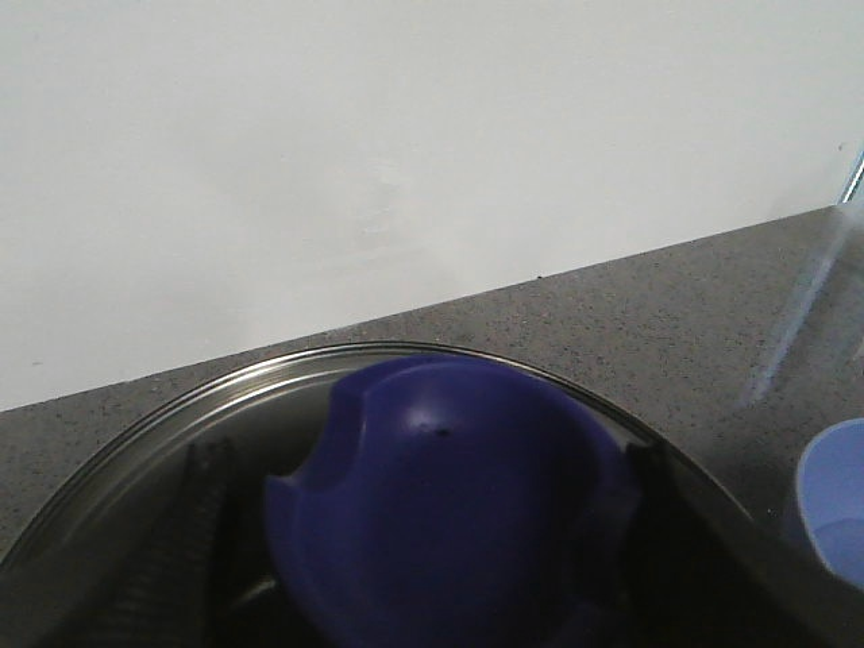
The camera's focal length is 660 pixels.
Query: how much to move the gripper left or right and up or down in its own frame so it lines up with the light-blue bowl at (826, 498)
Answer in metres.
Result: Go 0.190 m right and 0.130 m down.
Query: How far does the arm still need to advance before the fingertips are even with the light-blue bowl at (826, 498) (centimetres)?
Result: 16.6 cm more.
